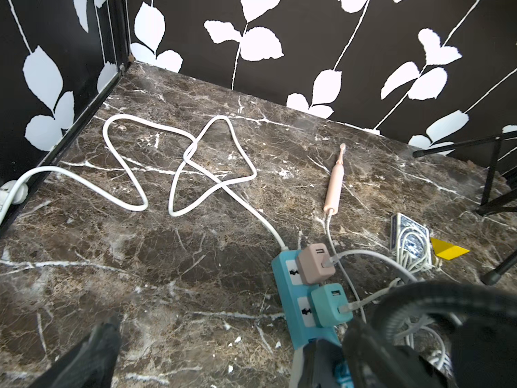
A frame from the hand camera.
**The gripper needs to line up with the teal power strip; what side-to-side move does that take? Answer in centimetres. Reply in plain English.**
Approximately 9.8 centimeters to the right.

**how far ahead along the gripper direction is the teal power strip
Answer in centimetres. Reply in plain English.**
I'd say 12.6 centimeters.

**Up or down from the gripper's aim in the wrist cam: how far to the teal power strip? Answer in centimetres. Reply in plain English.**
You need 18.0 centimeters down.

